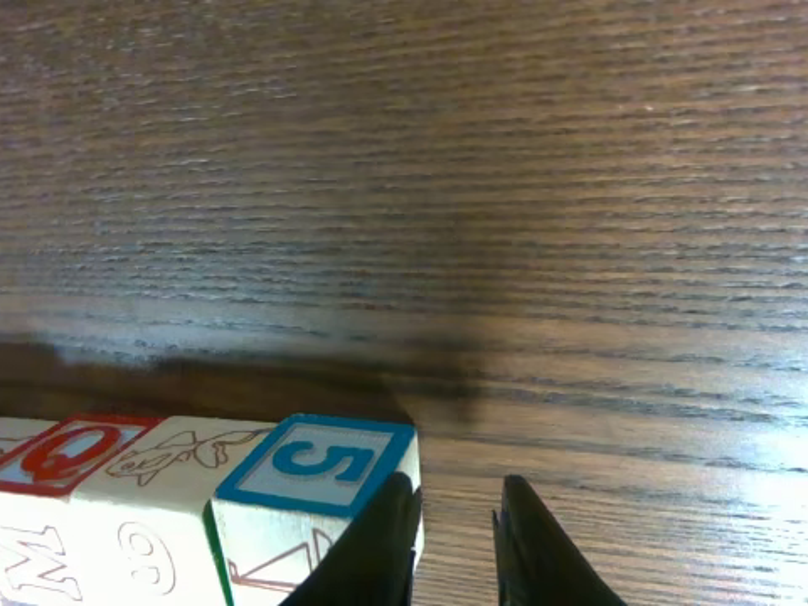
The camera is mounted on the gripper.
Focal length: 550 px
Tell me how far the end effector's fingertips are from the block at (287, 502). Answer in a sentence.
The distance separating the block at (287, 502) from the fingertips is 1.1 inches.
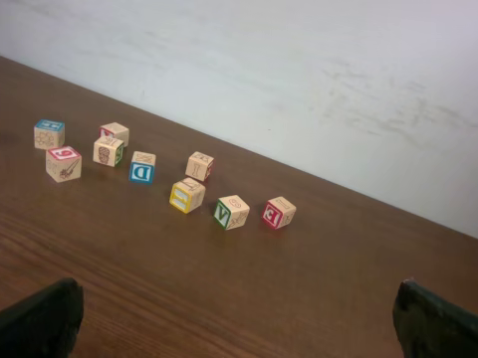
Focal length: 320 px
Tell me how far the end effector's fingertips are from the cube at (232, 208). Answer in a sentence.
The distance separating the cube at (232, 208) from the fingertips is 11.8 inches.
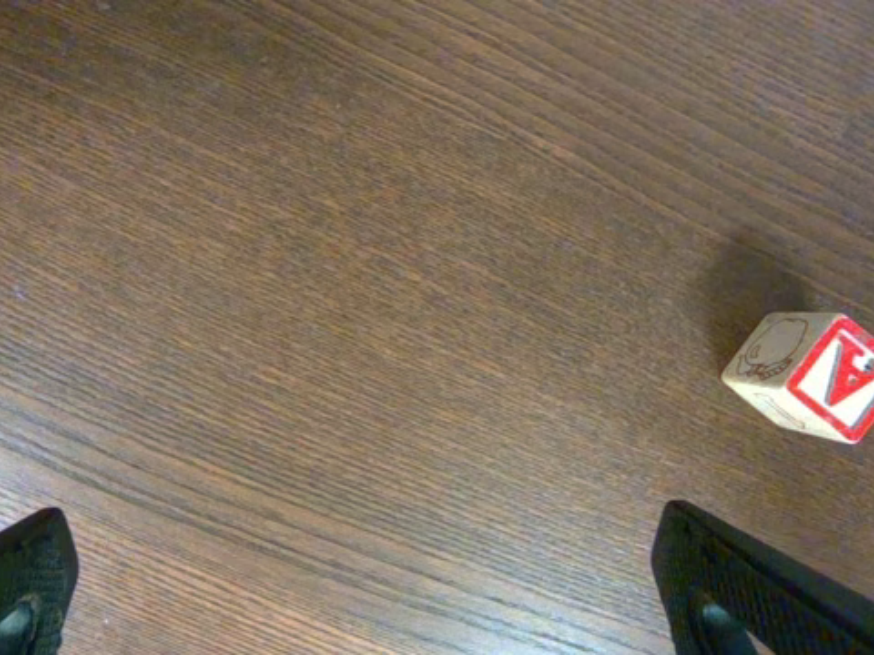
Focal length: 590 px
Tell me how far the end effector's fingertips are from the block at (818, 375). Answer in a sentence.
The distance separating the block at (818, 375) from the fingertips is 6.3 inches.
